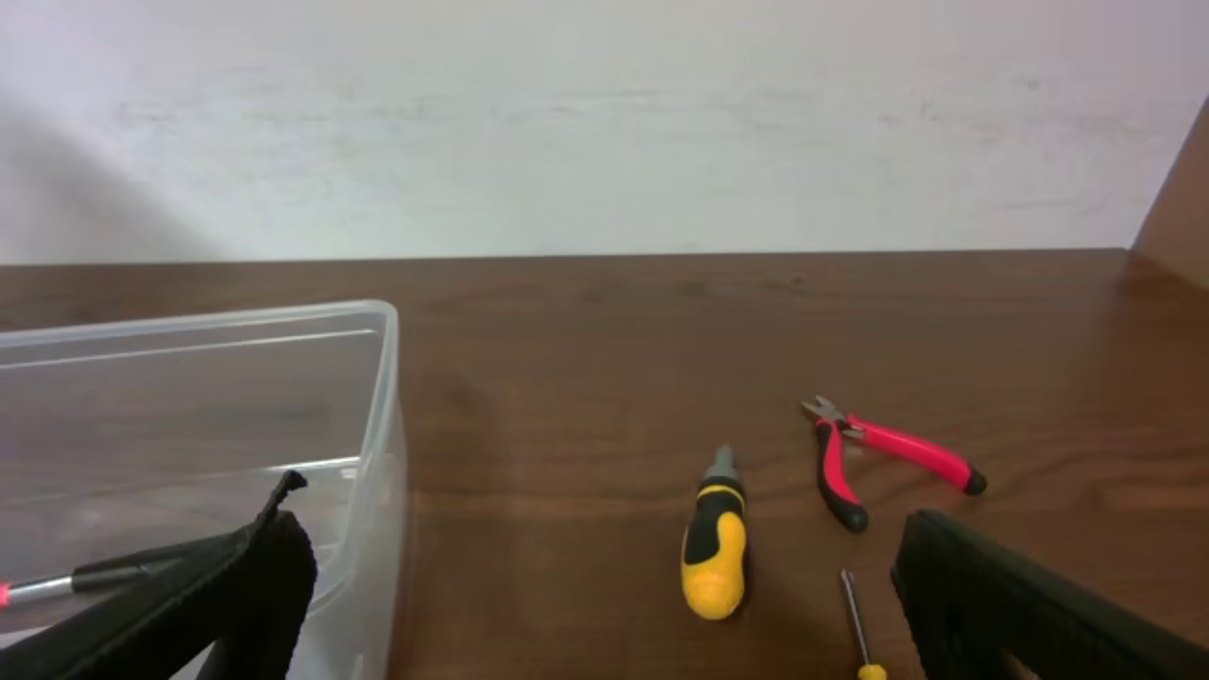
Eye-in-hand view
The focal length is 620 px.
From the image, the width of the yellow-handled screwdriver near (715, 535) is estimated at 2.6 cm.
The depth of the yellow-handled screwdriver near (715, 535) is 27.3 cm.
